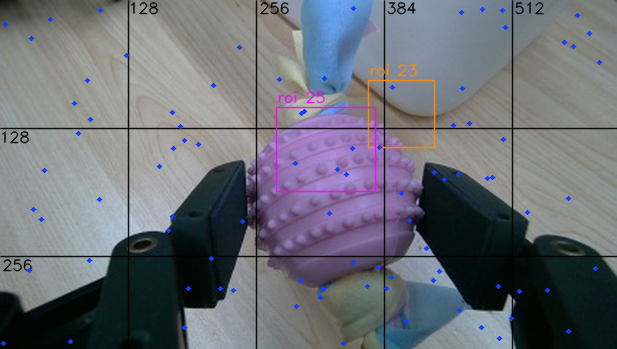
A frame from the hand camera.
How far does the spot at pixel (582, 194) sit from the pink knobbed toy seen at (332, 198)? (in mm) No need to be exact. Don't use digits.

two hundred six millimetres

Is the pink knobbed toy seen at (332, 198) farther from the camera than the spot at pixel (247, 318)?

no

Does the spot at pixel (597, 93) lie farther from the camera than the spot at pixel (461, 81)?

yes

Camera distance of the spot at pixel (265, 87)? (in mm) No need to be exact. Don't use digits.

two hundred twenty-nine millimetres

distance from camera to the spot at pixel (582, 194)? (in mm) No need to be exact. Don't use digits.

two hundred millimetres

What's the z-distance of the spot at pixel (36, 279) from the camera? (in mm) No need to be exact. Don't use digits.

one hundred seventy-eight millimetres

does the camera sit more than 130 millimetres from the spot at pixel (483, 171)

yes

